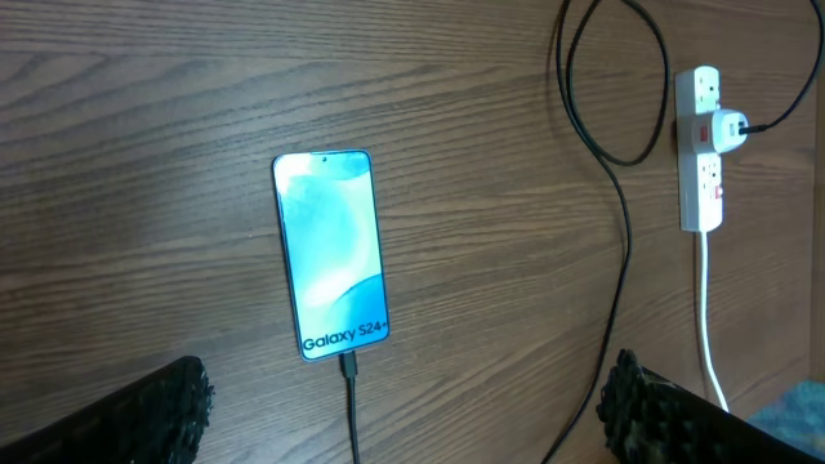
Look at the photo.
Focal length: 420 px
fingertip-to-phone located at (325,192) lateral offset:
Left by 6.6cm
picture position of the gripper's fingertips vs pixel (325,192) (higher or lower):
Lower
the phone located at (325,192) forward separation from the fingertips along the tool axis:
22.8cm
